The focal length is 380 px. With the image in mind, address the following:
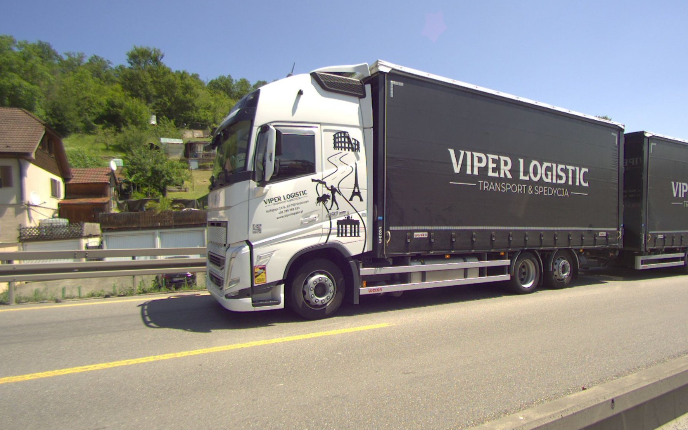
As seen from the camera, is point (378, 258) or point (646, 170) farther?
point (646, 170)

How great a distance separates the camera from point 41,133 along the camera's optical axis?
89.9 ft

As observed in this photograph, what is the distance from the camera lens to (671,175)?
36.8 ft

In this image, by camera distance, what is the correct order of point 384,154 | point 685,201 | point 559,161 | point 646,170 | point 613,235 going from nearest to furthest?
1. point 384,154
2. point 559,161
3. point 613,235
4. point 646,170
5. point 685,201

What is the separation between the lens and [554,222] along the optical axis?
8.47 m

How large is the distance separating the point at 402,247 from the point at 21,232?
24731 millimetres

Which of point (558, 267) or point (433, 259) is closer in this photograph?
point (433, 259)

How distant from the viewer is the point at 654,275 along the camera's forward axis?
1058 cm

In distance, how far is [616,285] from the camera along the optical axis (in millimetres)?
9000

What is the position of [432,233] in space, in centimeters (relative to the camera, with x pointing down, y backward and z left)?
(32, -681, -159)

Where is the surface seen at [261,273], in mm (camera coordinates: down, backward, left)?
(1030, -6973, 1488)

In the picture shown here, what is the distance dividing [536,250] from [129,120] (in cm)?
5950

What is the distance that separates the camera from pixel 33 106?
5476 centimetres

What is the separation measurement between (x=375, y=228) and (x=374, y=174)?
0.86 metres

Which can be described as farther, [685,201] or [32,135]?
[32,135]

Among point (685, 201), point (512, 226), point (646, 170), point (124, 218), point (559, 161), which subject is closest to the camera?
point (512, 226)

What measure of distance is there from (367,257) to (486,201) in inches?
113

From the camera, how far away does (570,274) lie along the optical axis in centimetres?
906

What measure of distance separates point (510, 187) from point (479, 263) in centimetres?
171

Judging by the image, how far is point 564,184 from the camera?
884 cm

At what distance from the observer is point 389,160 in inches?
257

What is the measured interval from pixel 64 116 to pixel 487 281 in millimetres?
68706

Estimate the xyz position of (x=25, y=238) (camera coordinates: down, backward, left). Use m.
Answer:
(1.29, -22.23, 18.12)
